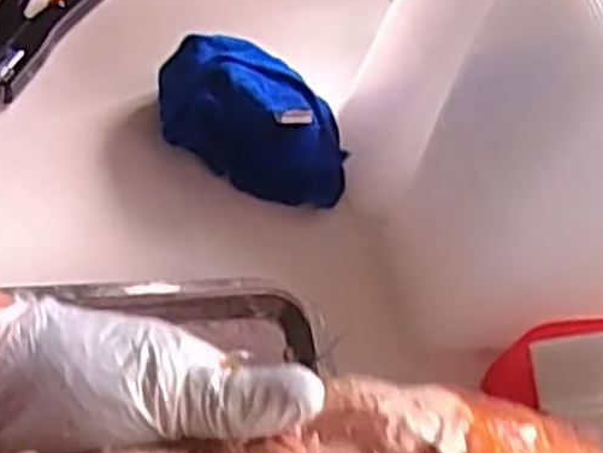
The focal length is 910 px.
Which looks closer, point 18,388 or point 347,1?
point 18,388

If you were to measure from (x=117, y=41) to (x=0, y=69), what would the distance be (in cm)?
12.6

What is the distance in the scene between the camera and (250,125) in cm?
73.2

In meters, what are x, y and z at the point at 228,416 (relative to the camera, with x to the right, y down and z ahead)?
(-0.026, 0.065, 0.314)

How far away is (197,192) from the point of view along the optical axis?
767 mm

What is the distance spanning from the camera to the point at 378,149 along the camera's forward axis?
0.761m

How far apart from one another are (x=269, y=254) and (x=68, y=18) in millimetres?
282

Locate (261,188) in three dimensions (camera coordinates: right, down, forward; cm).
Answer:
(-3.5, -3.2, 76.9)

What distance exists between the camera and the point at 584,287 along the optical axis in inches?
26.51

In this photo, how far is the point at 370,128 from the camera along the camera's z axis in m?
0.768

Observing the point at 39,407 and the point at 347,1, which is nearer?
the point at 39,407

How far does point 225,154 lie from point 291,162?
0.054m

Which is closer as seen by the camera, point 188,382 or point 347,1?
point 188,382

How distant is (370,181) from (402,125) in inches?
2.18

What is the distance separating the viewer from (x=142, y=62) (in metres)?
0.824

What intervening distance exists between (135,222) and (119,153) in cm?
6.7

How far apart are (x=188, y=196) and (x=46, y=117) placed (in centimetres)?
14.1

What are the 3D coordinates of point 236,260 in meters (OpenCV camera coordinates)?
(-0.054, 0.028, 0.748)

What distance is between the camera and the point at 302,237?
0.760 metres

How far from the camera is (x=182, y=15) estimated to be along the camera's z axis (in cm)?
87.3

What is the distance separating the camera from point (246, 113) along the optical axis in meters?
0.726
